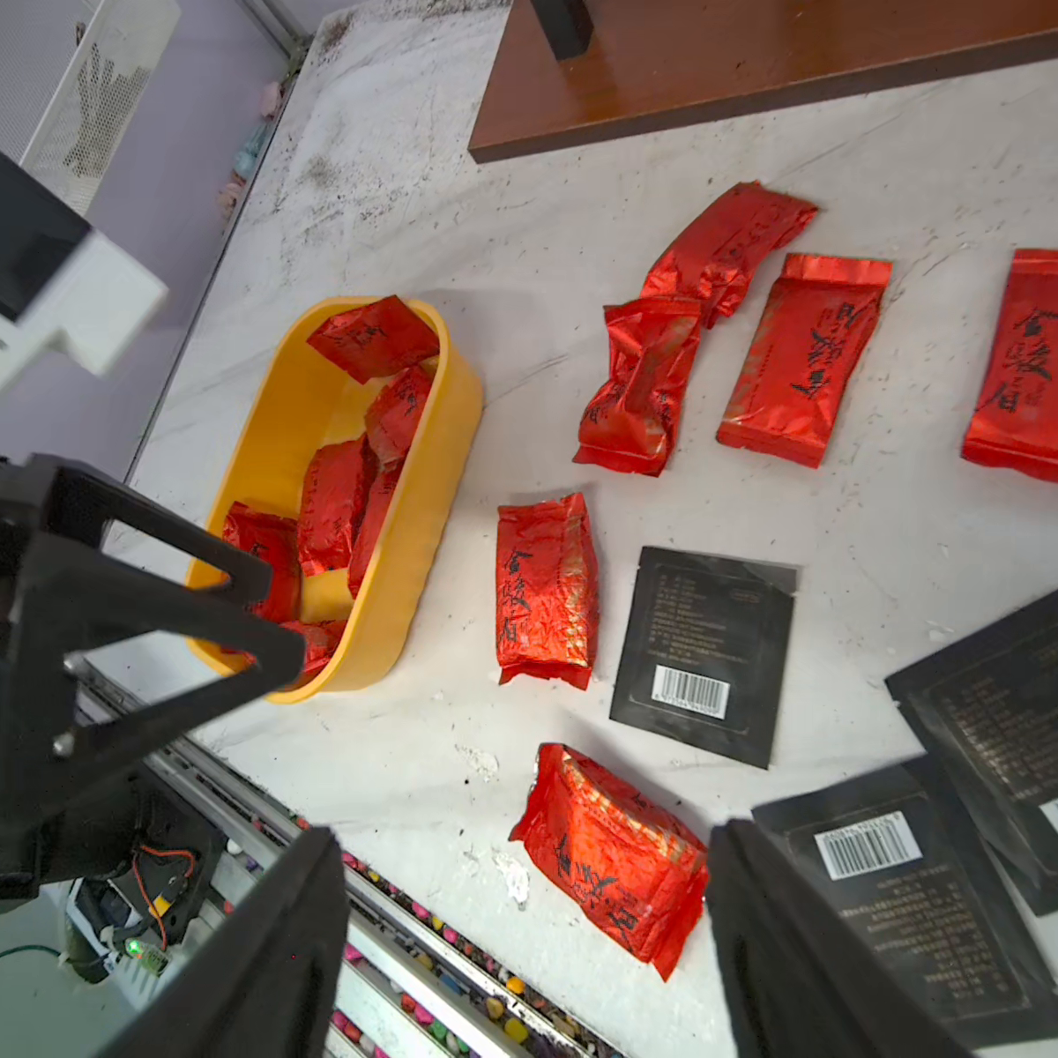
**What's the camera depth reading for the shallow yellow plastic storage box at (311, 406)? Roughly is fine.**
About 46cm from the camera.

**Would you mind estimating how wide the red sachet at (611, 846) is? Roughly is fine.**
Roughly 5cm.

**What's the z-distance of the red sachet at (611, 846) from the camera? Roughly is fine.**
Roughly 27cm.

